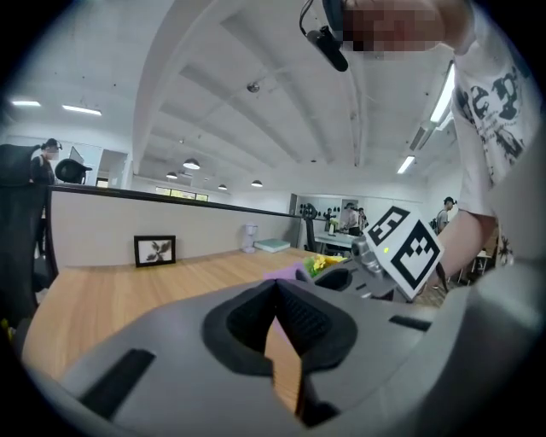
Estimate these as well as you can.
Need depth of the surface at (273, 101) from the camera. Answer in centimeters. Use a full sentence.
The surface at (273, 101) is at a depth of 248.6 cm.
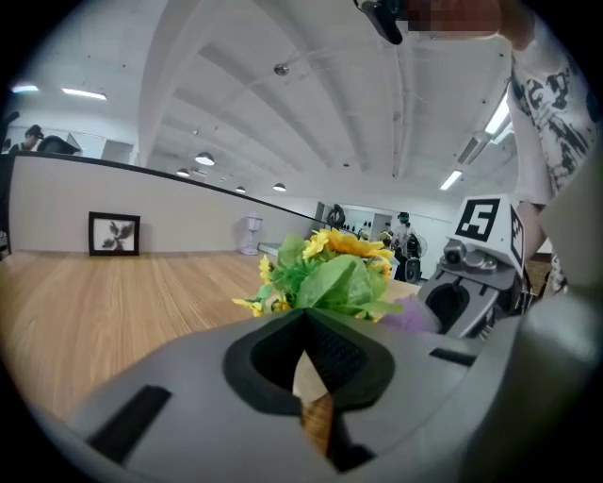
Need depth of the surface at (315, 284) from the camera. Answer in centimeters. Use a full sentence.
The surface at (315, 284) is at a depth of 12.5 cm.
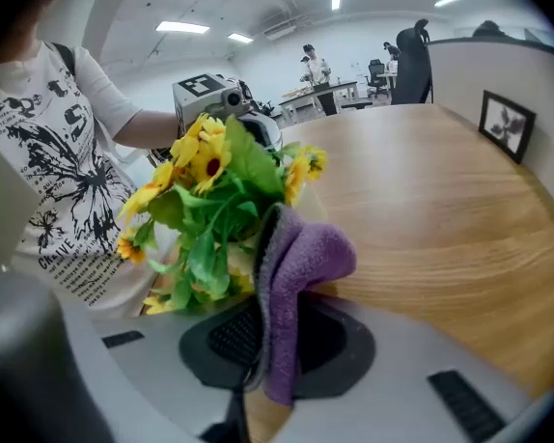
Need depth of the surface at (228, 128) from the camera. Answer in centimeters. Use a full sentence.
The surface at (228, 128) is at a depth of 7.7 cm.
